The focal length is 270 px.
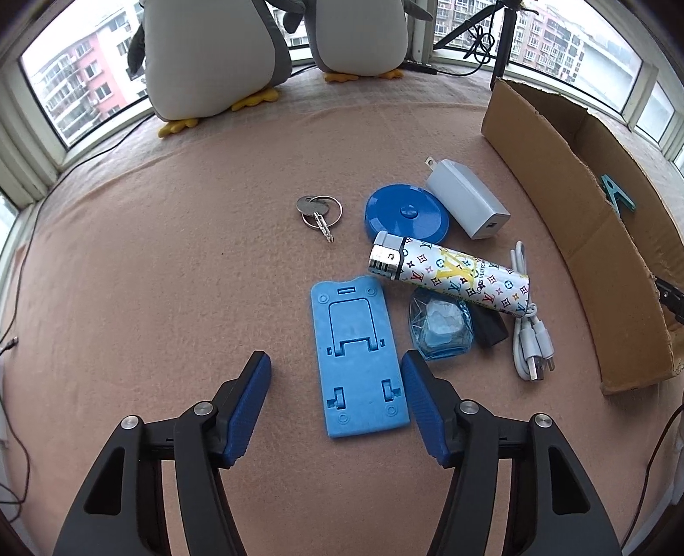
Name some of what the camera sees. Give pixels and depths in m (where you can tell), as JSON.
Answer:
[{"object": "blue phone stand", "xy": [357, 356], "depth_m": 0.112}, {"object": "bench", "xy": [168, 258], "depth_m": 0.151}, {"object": "cardboard box", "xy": [572, 241]}]

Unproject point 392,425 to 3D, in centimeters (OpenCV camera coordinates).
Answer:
(2.2, 6.2, 9.9)

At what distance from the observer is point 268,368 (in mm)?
111

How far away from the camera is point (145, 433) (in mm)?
58

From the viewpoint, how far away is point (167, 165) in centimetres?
20.1

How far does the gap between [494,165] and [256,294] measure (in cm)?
20.5

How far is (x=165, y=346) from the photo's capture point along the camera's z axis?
0.408 feet

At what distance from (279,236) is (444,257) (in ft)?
0.30

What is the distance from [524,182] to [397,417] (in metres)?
0.19

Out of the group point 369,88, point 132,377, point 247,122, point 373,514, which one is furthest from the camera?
point 369,88

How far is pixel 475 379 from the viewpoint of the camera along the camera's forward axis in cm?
11.3

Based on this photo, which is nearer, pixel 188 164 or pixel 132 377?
pixel 132 377

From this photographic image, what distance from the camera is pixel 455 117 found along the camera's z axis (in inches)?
8.55

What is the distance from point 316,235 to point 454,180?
8.6cm

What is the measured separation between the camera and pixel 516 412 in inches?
4.06

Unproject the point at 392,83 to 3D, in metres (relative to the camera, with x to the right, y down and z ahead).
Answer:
(0.063, -0.239, 0.261)

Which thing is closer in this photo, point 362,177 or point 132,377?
point 132,377

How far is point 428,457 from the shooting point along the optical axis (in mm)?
98
